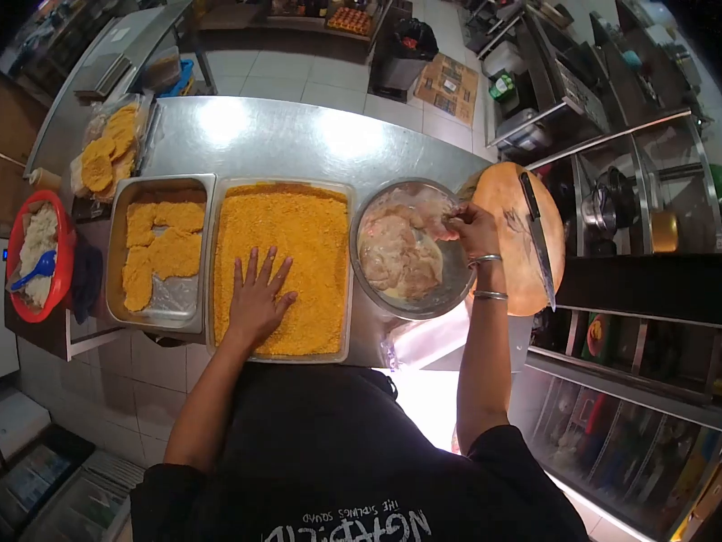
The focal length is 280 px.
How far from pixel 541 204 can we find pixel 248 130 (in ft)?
2.591

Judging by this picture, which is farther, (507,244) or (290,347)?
(507,244)

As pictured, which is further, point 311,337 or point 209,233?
point 311,337

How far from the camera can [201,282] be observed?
0.465 metres

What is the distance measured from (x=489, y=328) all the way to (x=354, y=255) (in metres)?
0.267

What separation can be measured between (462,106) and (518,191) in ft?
6.074

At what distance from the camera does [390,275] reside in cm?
60.0

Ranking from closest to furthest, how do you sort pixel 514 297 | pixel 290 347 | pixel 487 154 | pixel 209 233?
pixel 209 233 → pixel 290 347 → pixel 514 297 → pixel 487 154

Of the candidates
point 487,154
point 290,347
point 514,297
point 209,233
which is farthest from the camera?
point 487,154

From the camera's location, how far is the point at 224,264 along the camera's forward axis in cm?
50.6

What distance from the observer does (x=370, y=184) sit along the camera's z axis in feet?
2.014

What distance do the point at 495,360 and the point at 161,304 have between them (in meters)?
0.678

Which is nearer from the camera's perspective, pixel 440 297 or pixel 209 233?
pixel 209 233

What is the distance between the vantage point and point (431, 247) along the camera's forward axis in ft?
2.134

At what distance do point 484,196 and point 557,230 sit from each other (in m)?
0.303

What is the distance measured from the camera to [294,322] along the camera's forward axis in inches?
21.55

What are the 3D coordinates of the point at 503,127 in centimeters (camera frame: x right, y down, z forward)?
(119.3, -122.6, 188.5)

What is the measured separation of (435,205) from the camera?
0.523m

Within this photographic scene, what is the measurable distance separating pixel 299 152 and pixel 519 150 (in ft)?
7.511

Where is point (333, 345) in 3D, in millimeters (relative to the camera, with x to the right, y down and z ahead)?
(-57, 155, 563)

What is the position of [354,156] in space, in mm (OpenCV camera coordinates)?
(-14, -272, 616)

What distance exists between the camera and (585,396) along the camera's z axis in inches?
34.54

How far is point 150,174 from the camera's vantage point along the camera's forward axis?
49.6cm
